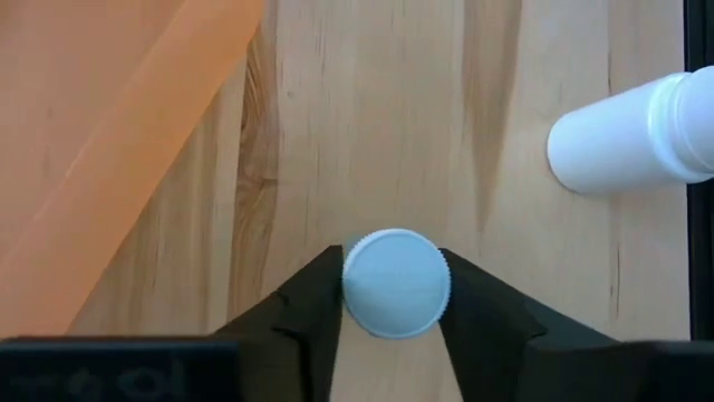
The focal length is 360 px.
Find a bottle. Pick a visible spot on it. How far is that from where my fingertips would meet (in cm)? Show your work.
Where the fingertips would meet: at (393, 267), depth ~ 11.0 cm
Bottle: at (633, 141), depth ~ 12.8 cm
Ahead = object depth - fingertip depth = 12.8 - 11.0 = 1.8 cm
Right of the fingertips ~ 8.8 cm
Down from the fingertips ~ -4.1 cm
Distance = sqrt(ahead**2 + right**2 + down**2) = sqrt(1.8**2 + 8.8**2 + (-4.1)**2) = 9.9 cm
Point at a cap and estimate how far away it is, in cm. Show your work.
Position in the image: (395, 274)
Opposite edges: (396, 229), (396, 338)
Apparent span = 338 - 229 = 109 px
Physical span ~ 2.8 cm
Depth = focal length * physical span / apparent span = 360 * 2.8 / 109 = 9.2 cm
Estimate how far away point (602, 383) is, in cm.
4.0
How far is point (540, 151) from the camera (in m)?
0.18
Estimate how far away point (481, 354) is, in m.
0.07
